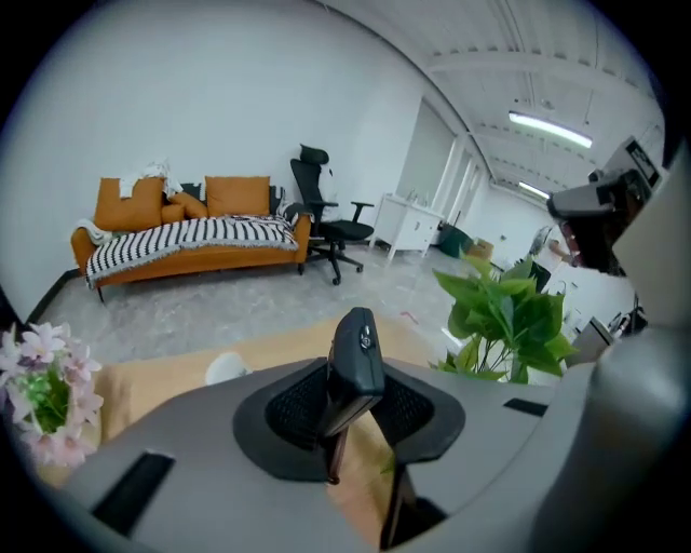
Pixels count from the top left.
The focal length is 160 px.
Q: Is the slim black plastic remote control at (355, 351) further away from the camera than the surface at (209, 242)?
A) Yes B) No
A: B)
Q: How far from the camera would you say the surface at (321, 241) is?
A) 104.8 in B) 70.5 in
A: B)
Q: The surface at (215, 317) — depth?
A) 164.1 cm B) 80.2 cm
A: B)
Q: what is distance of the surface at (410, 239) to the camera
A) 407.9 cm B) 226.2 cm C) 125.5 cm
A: B)
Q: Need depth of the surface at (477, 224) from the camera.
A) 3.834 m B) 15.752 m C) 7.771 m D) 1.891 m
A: A)
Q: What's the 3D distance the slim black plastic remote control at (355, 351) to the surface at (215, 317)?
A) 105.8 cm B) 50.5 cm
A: A)
